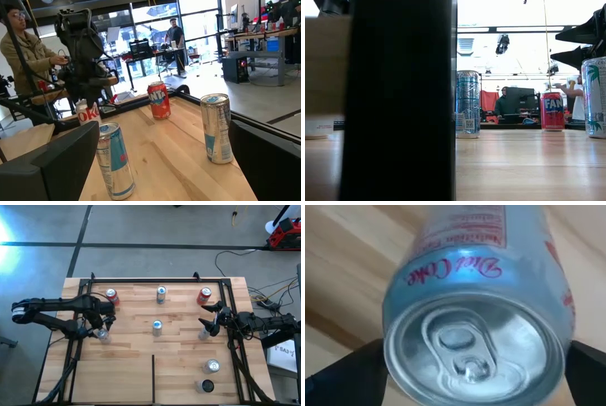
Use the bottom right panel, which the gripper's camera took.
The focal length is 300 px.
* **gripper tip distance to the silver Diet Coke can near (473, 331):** 1.9 centimeters.
